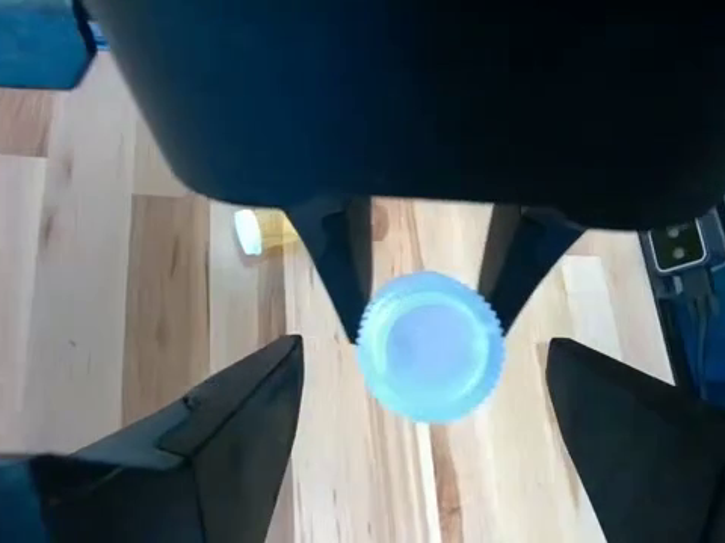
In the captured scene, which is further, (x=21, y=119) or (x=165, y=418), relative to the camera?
(x=21, y=119)

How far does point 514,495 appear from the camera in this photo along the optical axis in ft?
1.091

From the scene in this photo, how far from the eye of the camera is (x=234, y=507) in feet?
0.228

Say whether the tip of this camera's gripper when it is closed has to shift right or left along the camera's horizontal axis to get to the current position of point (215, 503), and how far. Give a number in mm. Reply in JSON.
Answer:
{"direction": "left", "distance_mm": 35}

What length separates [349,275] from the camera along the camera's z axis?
122 mm

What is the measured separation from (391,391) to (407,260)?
0.246 metres

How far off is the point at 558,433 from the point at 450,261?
152 mm

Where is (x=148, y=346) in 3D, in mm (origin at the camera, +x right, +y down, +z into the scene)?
(-120, 42, 282)

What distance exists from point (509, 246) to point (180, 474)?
3.24 inches

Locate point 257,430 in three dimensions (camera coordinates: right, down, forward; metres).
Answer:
(-0.016, 0.025, 0.077)

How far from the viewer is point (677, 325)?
0.414m

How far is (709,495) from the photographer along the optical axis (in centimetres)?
5.9

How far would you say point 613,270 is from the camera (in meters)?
0.412

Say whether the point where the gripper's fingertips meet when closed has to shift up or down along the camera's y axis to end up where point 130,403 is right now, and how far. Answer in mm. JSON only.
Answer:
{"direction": "down", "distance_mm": 52}

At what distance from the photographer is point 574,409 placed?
0.302 feet

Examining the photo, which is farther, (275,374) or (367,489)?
(367,489)

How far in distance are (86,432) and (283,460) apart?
220mm

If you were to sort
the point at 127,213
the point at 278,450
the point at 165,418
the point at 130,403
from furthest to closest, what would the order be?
the point at 127,213
the point at 130,403
the point at 278,450
the point at 165,418

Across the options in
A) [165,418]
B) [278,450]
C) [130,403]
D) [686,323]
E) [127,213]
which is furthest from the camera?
[686,323]

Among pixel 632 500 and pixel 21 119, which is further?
pixel 21 119

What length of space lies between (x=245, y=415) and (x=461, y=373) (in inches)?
1.94

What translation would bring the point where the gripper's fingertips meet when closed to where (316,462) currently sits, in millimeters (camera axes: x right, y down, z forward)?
(-44, 96, 189)

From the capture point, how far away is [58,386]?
0.862 ft

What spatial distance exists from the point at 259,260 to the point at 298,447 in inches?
4.62

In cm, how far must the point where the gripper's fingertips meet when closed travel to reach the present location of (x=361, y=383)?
21.6

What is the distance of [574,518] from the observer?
0.343 m

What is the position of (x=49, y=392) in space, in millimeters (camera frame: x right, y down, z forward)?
(-162, 63, 261)
